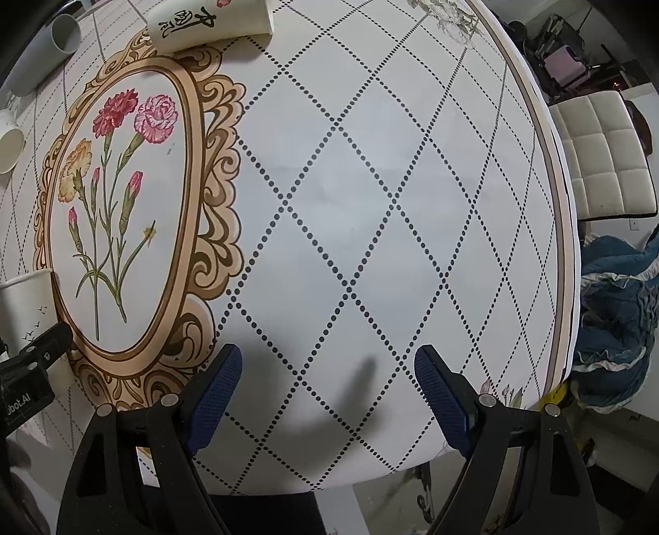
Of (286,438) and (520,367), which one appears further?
(520,367)

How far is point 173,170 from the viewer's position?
13.0cm

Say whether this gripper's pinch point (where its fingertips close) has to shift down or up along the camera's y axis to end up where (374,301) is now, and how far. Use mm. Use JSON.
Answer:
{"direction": "up", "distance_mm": 22}

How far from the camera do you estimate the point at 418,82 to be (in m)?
0.15

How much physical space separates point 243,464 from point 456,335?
19.0 cm

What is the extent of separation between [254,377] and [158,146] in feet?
0.55

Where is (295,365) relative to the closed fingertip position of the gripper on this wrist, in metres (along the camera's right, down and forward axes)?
(-0.021, 0.017, 0.021)

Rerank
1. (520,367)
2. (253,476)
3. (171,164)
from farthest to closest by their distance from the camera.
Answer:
(520,367), (253,476), (171,164)

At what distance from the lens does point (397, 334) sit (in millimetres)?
160

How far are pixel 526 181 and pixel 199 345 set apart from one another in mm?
307

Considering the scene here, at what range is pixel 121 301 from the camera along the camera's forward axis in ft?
0.42

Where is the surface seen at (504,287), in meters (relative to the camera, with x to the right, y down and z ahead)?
(0.147, 0.007, 0.175)

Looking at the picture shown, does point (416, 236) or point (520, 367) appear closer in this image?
point (416, 236)

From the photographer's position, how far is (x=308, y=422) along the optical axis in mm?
154

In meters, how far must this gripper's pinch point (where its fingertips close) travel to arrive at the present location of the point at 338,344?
0.03

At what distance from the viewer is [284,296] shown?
0.15 m

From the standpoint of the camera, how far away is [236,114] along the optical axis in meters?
0.13

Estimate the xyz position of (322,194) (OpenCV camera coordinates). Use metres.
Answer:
(-0.003, -0.051, 0.146)

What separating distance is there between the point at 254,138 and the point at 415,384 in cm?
20.0

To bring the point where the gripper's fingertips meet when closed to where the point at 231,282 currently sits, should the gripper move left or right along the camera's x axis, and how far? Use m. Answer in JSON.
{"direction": "left", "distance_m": 0.057}

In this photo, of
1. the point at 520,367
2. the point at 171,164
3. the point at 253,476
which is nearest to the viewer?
the point at 171,164

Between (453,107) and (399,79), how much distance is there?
0.169 feet

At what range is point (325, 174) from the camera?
146mm

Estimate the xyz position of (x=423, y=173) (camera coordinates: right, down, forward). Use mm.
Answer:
(67, -74, 157)

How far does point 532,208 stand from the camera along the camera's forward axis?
179 millimetres

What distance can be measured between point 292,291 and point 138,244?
10.7 cm
